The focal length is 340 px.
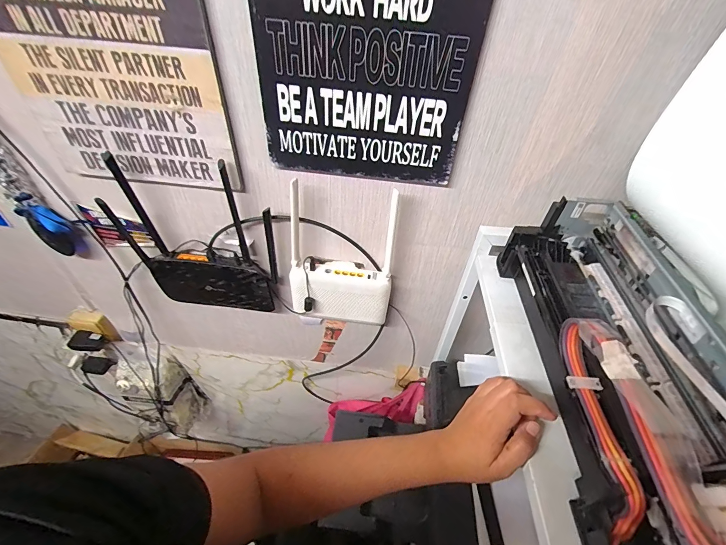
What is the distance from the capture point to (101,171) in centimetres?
56.0

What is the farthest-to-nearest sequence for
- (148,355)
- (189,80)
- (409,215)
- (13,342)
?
(13,342)
(148,355)
(409,215)
(189,80)

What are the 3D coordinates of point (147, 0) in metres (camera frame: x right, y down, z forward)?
(-0.253, -0.319, 0.400)

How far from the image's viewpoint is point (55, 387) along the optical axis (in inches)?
51.64

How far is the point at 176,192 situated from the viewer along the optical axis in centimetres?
57.8

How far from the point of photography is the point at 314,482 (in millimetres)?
356

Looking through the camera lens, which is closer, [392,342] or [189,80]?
[189,80]

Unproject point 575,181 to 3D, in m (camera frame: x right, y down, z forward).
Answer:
(0.300, -0.128, 0.479)

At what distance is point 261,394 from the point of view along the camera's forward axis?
105.0cm

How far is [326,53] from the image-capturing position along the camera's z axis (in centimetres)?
40.1

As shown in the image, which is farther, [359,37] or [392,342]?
[392,342]

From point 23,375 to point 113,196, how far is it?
124.0 centimetres

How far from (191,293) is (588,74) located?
732 mm

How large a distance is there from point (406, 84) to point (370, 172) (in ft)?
0.401

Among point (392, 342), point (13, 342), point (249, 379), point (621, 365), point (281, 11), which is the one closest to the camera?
point (621, 365)

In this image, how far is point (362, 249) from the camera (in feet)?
1.984

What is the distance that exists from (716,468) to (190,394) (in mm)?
1126

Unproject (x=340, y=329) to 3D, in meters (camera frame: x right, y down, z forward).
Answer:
(-0.051, 0.130, 0.773)

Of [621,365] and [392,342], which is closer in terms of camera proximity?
[621,365]

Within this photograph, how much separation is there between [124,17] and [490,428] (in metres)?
0.634

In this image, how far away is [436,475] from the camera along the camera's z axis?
351 millimetres

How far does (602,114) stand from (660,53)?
0.071 m

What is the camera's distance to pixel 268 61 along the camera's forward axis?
1.360ft
